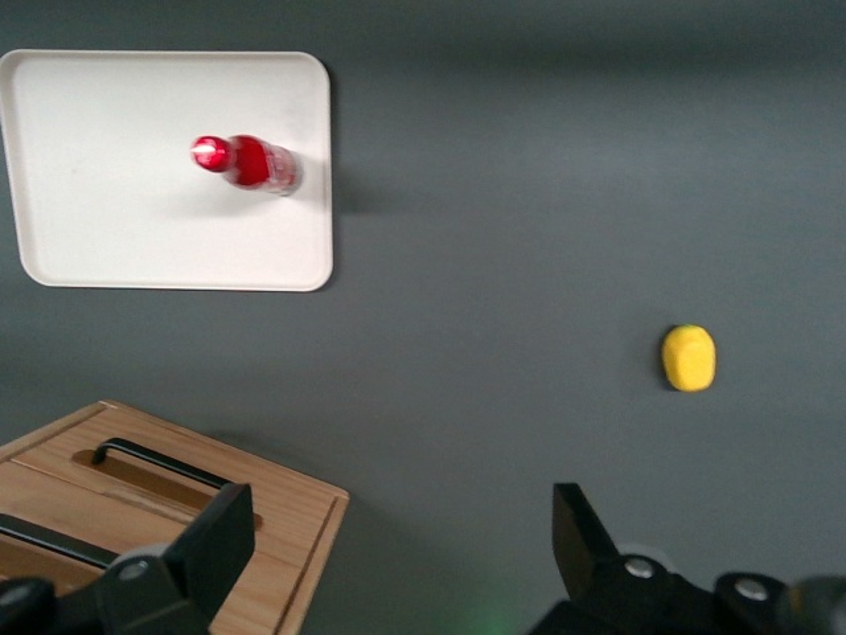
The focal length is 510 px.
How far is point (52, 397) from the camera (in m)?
0.65
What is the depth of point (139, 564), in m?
0.10
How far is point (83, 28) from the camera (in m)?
0.56
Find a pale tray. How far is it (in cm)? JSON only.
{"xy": [132, 224], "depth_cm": 60.3}
